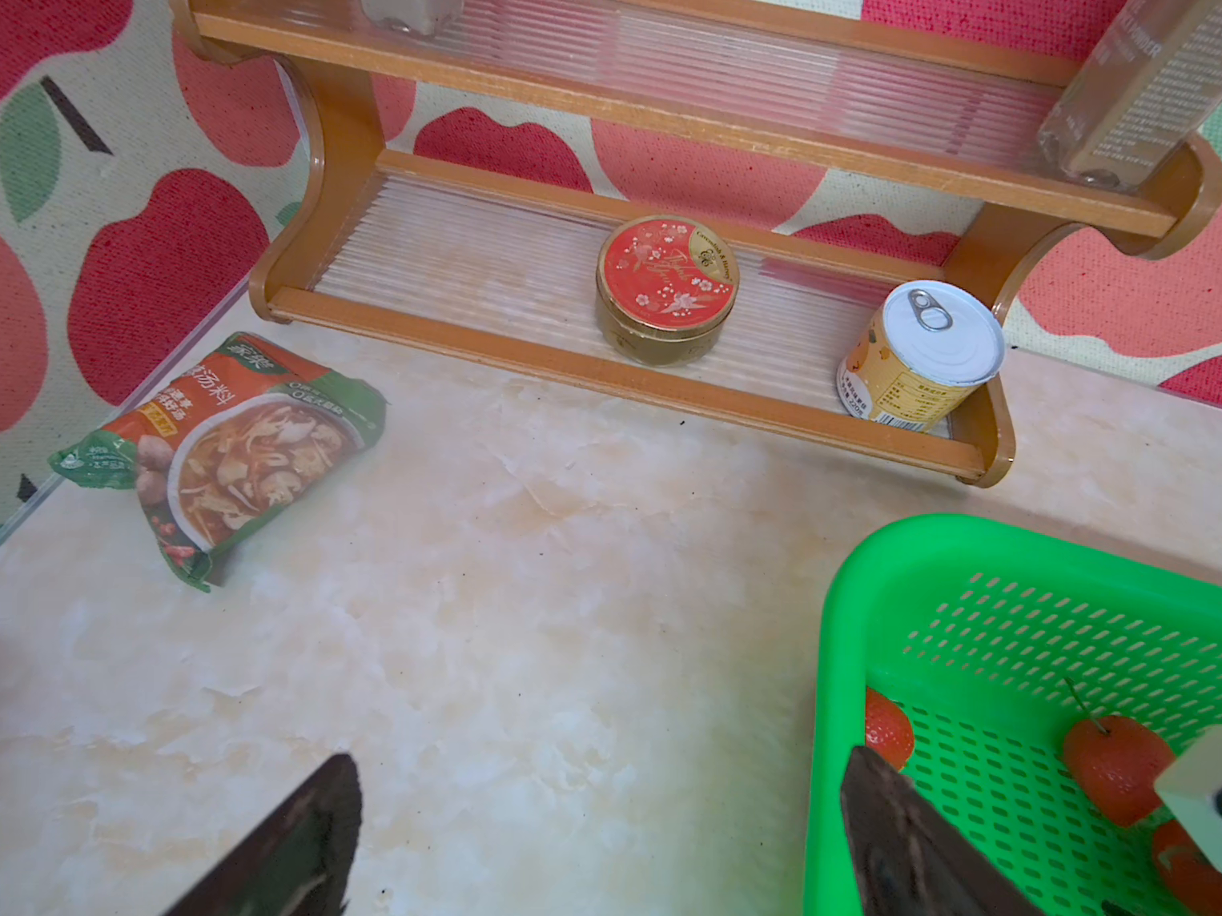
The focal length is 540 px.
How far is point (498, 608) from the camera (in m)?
0.291
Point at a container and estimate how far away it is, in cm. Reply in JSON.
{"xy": [669, 278], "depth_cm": 36.6}
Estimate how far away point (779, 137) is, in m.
0.252
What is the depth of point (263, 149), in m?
0.449
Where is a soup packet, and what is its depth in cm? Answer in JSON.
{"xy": [259, 422], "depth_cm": 31.3}
